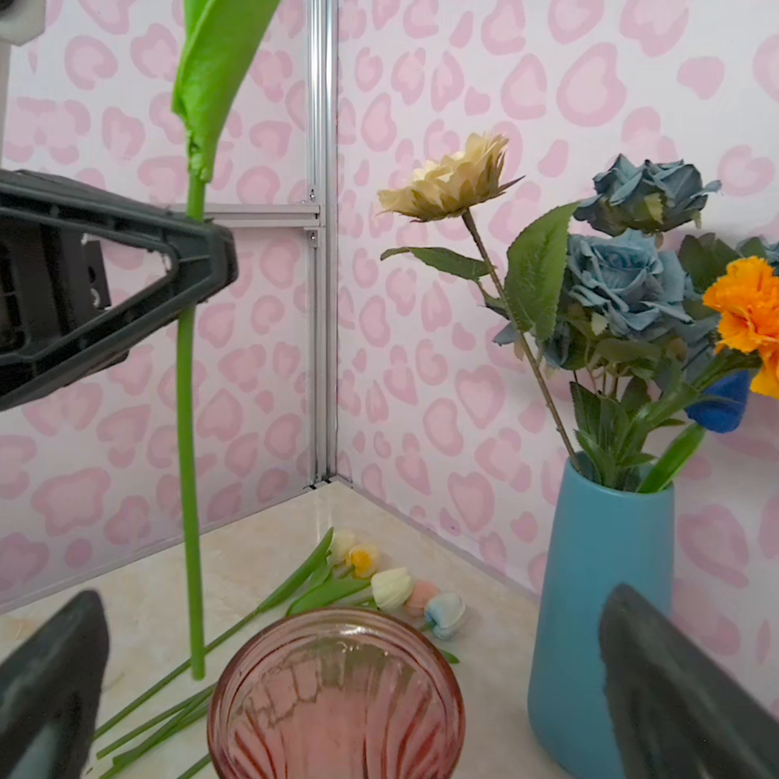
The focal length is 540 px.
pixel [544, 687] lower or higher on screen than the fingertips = lower
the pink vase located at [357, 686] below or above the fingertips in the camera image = below
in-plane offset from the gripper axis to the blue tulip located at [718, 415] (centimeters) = right: 22.9, down: 11.3
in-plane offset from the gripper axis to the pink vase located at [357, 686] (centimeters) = right: 0.5, down: 16.2
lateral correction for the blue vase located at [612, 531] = right
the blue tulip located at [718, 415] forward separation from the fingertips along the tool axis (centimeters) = 20.3
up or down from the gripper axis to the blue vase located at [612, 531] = down
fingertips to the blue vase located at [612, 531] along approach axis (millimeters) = 199
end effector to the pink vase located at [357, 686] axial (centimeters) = 8.3
